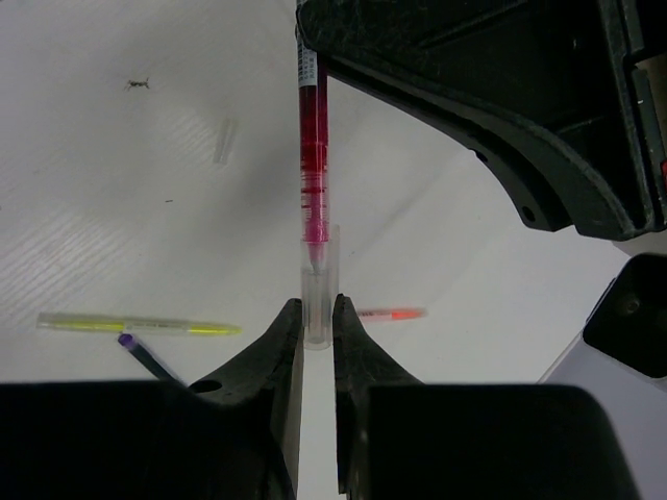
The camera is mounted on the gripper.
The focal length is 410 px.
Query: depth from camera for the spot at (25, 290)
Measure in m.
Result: Roughly 0.272 m from the viewpoint.
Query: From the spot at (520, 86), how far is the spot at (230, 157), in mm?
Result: That's roughly 233 mm.
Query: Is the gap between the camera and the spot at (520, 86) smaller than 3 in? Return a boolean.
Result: False
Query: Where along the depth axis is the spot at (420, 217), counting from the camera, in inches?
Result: Maybe 16.4 in.
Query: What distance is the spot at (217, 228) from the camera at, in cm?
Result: It's about 32.2 cm away.
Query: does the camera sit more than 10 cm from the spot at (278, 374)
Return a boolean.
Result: False
